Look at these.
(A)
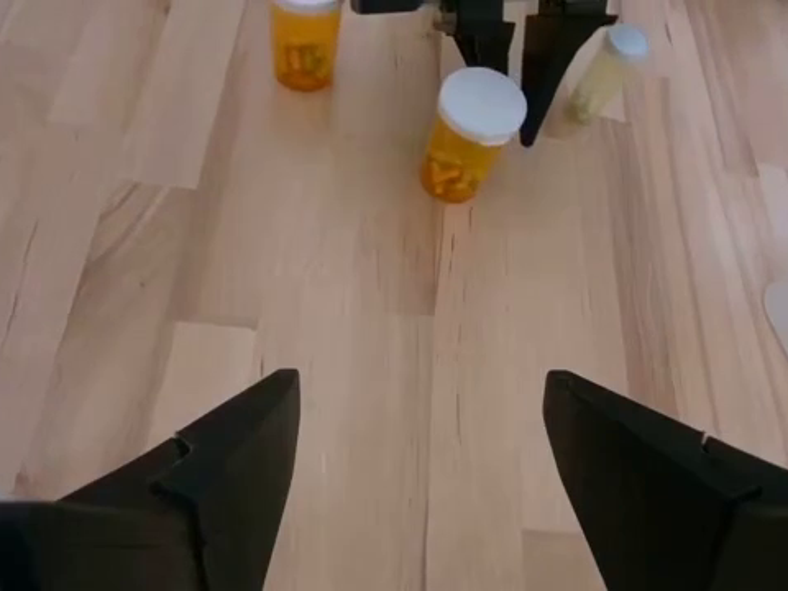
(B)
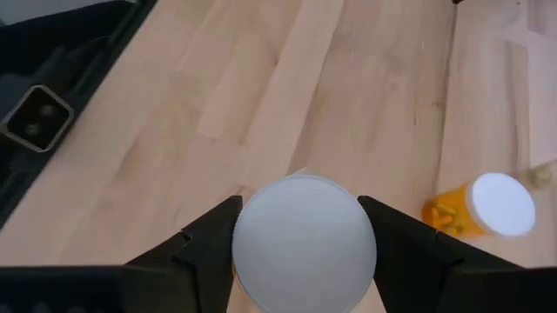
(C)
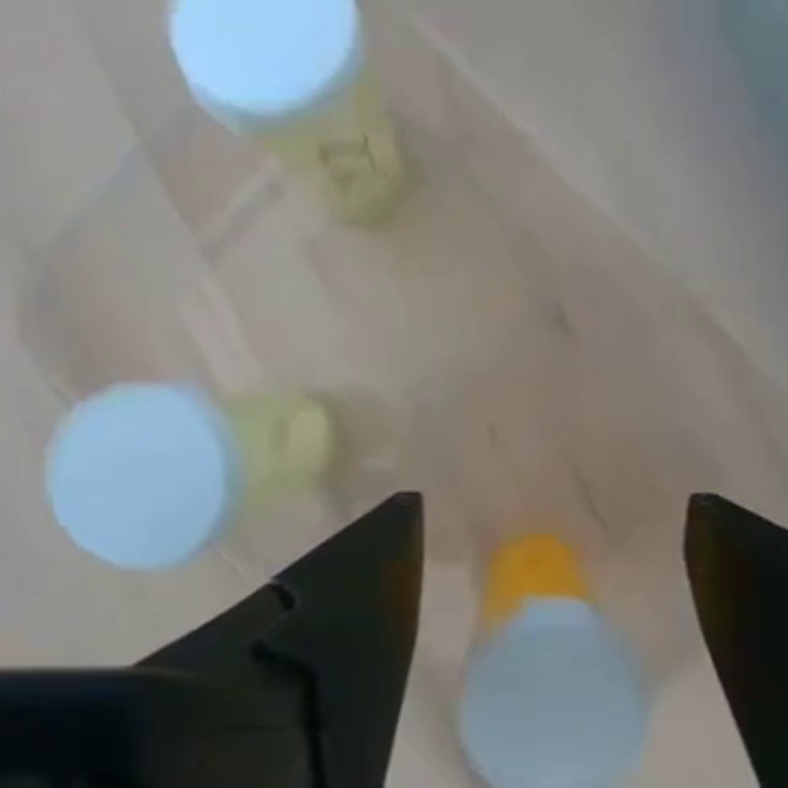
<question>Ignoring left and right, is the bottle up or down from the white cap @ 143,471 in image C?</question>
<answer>up</answer>
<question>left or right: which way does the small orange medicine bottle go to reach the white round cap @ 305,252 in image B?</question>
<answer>left</answer>
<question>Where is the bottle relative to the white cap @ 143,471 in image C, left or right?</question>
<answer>right</answer>
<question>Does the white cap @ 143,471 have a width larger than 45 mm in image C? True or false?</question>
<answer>false</answer>
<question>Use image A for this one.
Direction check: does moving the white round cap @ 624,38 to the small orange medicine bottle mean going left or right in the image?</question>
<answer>left</answer>
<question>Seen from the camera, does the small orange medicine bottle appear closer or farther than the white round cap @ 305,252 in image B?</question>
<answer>farther</answer>
